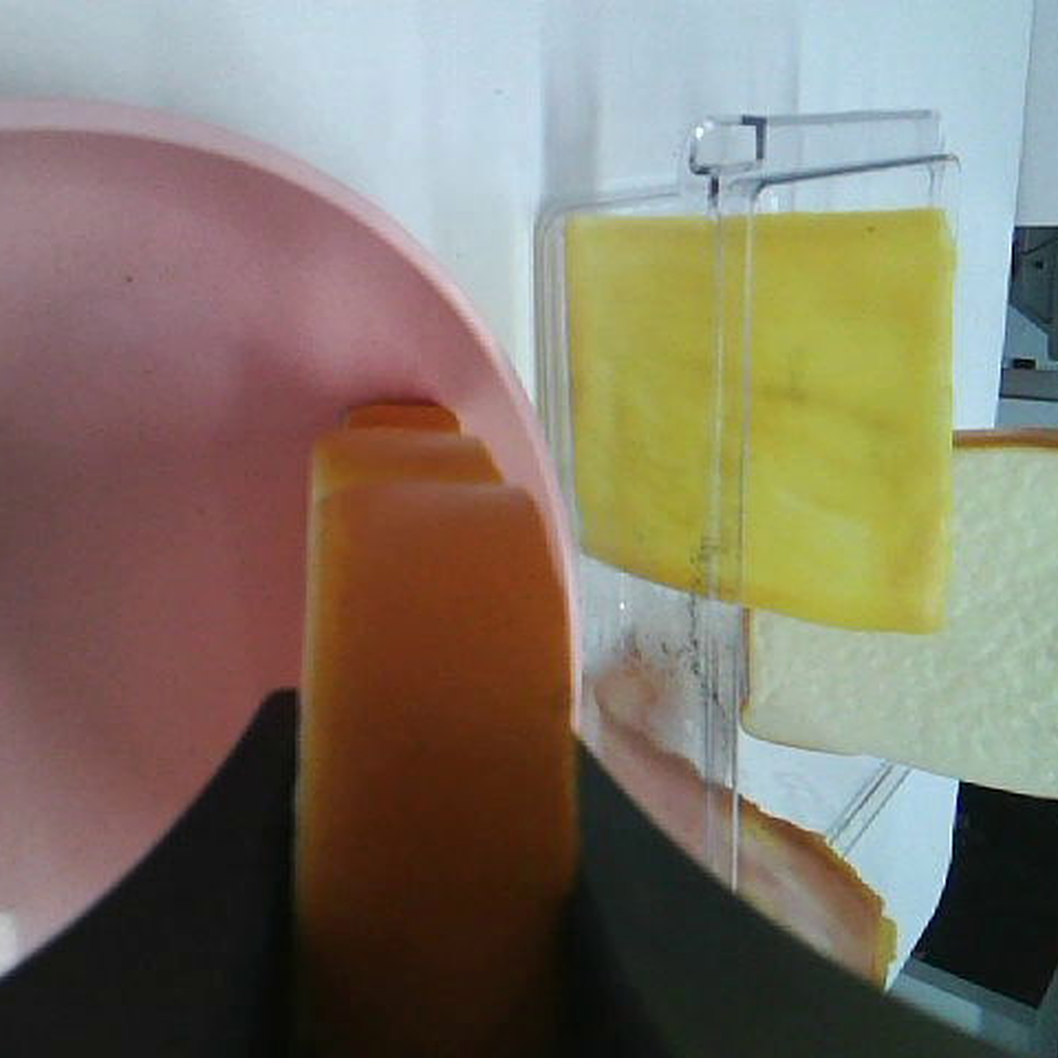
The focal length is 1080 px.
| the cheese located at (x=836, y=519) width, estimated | 3.1 in |
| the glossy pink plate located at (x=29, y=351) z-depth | 5.8 in |
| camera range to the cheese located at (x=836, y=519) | 8.3 in |
